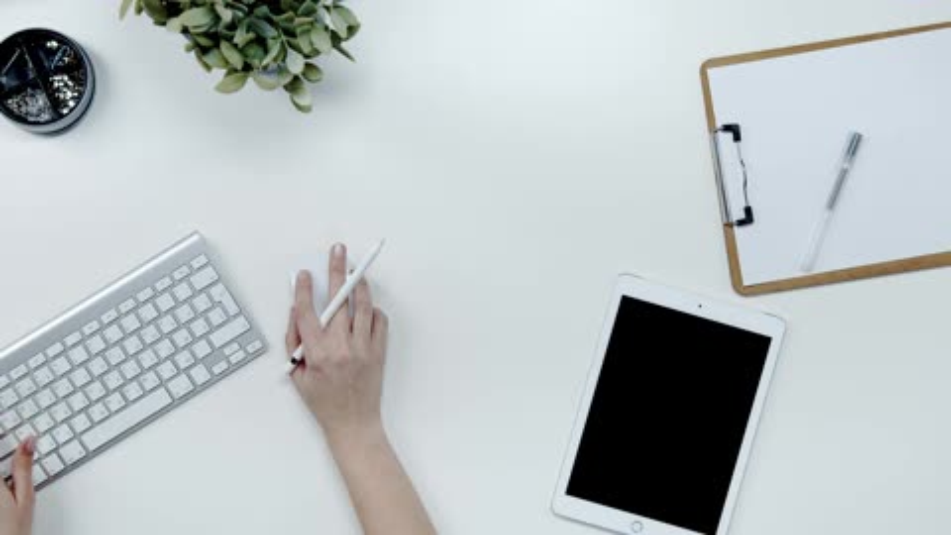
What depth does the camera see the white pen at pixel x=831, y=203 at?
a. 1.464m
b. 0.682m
a.
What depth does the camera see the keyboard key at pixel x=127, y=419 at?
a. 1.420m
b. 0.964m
a.
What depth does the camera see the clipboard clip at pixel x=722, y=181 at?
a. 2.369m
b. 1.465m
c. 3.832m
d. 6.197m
b.
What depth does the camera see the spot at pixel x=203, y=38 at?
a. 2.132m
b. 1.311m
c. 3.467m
b.
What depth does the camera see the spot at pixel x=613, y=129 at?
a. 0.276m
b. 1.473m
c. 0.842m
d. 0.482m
b.
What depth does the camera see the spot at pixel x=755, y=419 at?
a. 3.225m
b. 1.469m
b.
